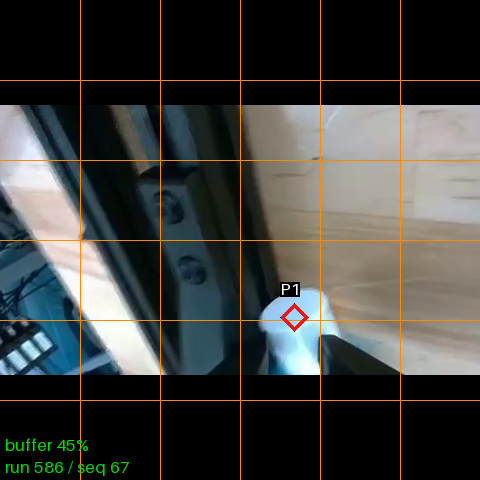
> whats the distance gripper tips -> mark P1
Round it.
~0.01 metres.
